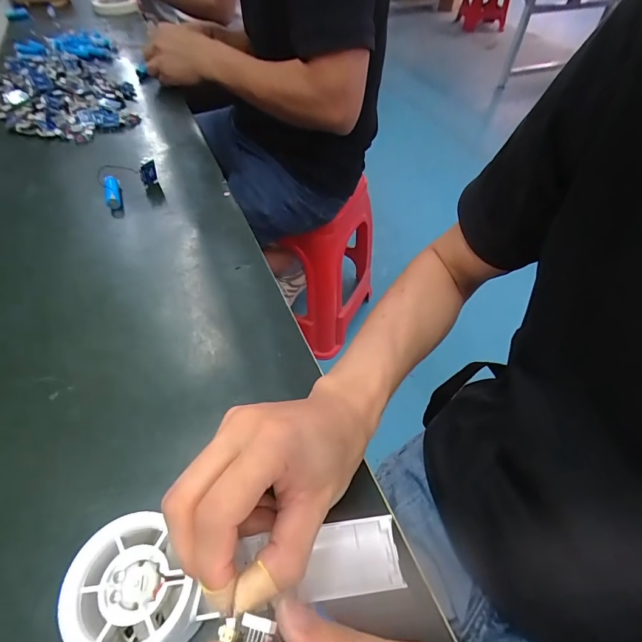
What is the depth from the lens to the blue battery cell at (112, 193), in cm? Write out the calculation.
Edges: (110, 175), (115, 210)
True span parallel to the image plane ~ 4.2 cm
Apparent span = sqrt((115 - 110)**2 + (210 - 175)**2) = 35 px
Focal length ~ 380 px
Depth = focal length * true span / apparent span = 380 * 4.2 / 35 = 45.6 cm
